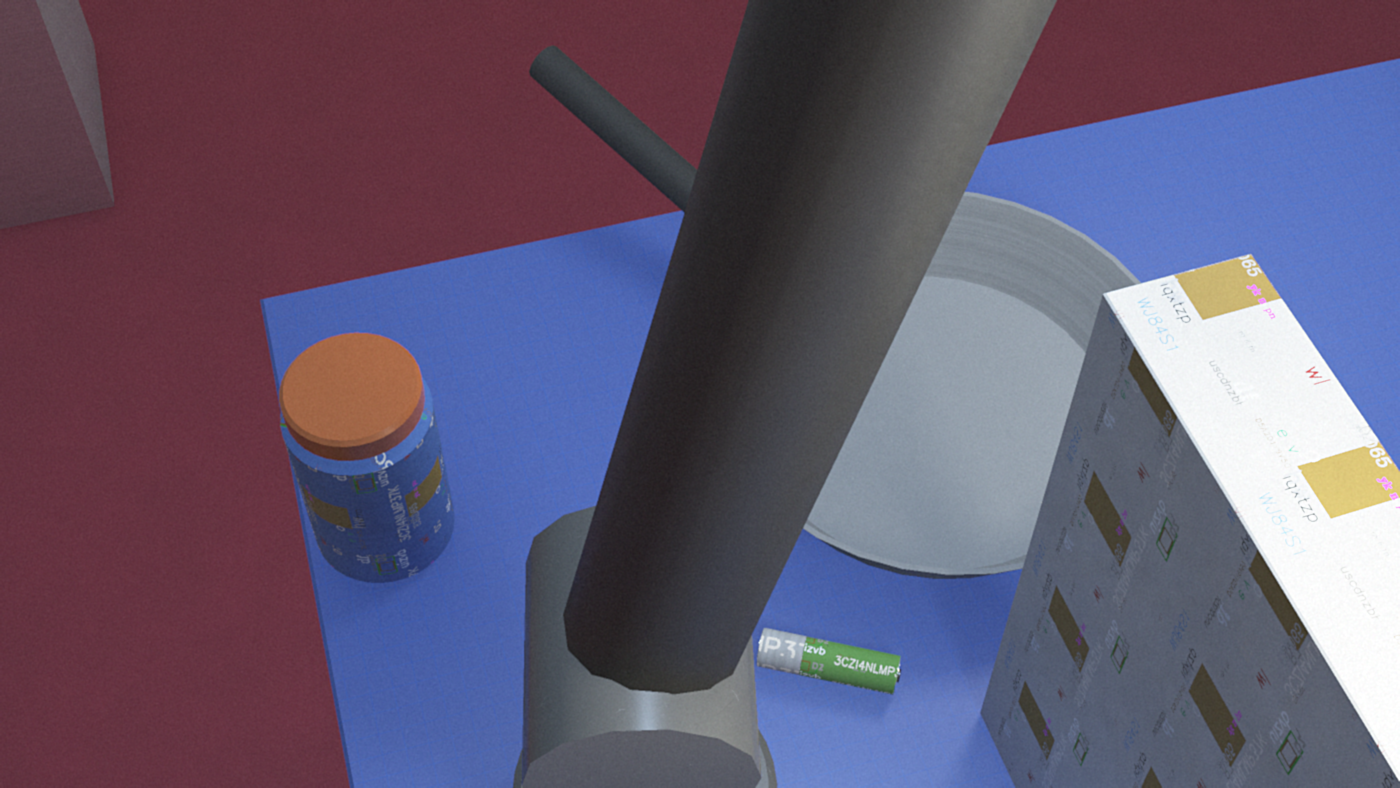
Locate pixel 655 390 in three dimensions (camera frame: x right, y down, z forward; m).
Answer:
(-0.013, -0.001, 0.515)

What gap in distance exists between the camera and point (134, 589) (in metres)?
1.69

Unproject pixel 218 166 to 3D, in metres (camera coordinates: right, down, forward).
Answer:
(-0.543, -0.256, 2.011)

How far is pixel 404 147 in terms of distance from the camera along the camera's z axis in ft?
6.66

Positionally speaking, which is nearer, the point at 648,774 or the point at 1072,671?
the point at 648,774

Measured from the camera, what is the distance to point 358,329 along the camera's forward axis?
95.7cm

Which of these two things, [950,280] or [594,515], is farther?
[950,280]

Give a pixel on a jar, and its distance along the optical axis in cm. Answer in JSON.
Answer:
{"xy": [367, 456], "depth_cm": 77.8}

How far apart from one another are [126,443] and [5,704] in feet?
0.96

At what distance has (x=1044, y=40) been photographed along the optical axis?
2140 mm

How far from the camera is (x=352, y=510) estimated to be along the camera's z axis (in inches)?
31.71

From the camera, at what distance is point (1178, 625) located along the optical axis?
58.9cm

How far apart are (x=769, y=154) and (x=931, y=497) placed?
0.49 metres

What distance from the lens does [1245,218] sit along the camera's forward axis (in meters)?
1.01

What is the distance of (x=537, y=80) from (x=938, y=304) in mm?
252

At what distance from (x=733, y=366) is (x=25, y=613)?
1.37 meters

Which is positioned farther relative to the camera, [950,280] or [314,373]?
[950,280]

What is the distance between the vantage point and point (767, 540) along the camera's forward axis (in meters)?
0.55
